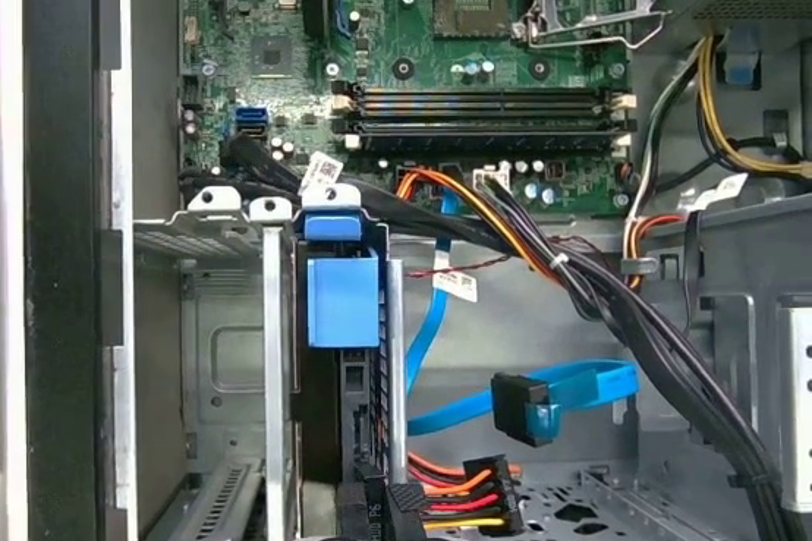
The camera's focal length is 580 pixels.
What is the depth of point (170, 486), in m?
0.278
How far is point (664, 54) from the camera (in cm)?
32.8
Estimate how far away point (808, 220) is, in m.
0.203
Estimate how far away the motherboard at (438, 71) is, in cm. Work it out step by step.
Physical span ≈ 24.3 cm
Edges: (181, 71), (628, 71)
Span in the image = 628 - 181 = 447 px
Distance from the camera = focal length * physical span / span in the image = 580 * 24.3 / 447 = 31.5 cm
